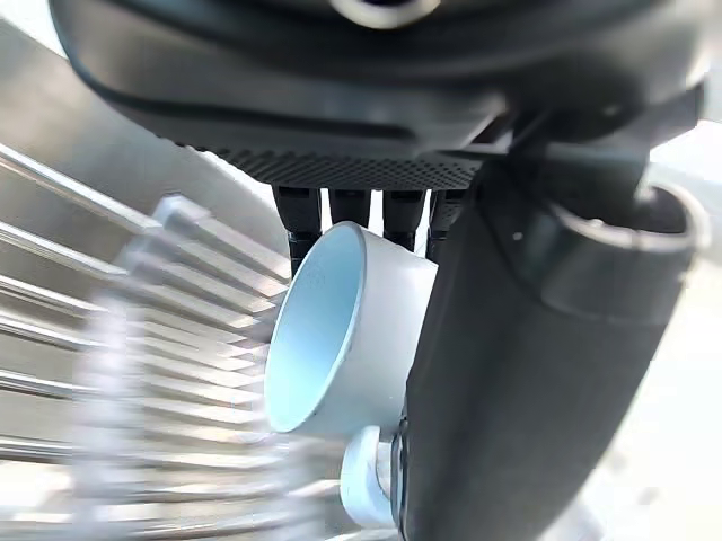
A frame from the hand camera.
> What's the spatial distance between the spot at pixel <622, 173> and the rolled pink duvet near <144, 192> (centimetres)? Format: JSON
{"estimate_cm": null}
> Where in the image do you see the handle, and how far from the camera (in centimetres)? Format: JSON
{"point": [367, 491], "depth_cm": 9.1}
